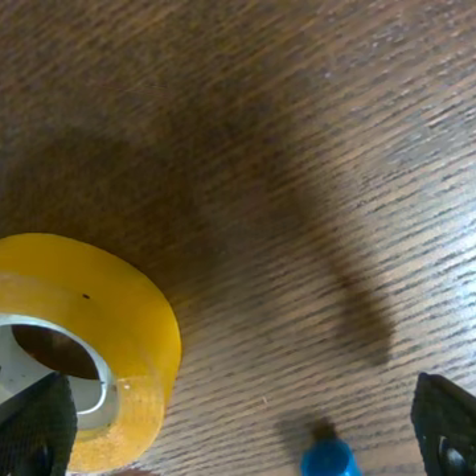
Q: The yellow tape roll at (41, 279) sits on which side of the fingers, left or right?
A: left
Q: image from the wrist: is it up or down to get on the yellow tape roll at (41, 279)
A: up
